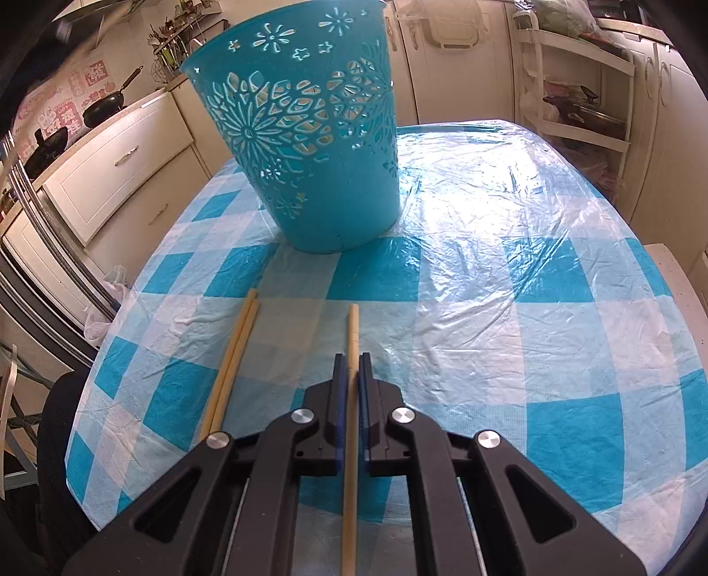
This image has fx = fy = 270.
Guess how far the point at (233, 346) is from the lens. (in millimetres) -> 152 millimeters
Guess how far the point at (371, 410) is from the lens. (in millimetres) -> 80 millimeters
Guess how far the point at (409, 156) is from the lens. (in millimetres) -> 259 millimeters
